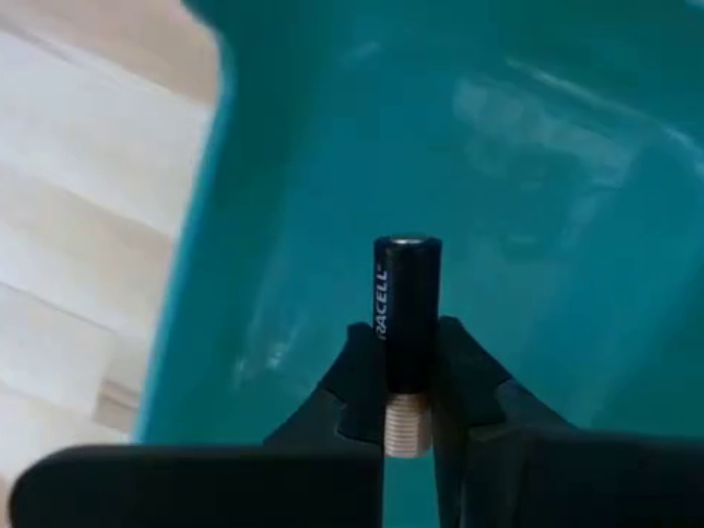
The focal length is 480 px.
Q1. Quick one: depth of the black-and-copper battery at column 407, row 294?
A) 9.5 cm B) 44.2 cm C) 95.6 cm D) 20.5 cm
A1. A)

Q2. Quick one: depth of the bin at column 525, row 175?
A) 6.5 cm B) 28.3 cm C) 13.6 cm D) 3.2 cm
A2. C)

Q3. Quick one: depth of the surface at column 72, row 343?
A) 8.1 cm B) 17.3 cm
A3. B)

Q4. Quick one: depth of the surface at column 109, row 65?
A) 9.0 cm B) 13.7 cm
A4. B)

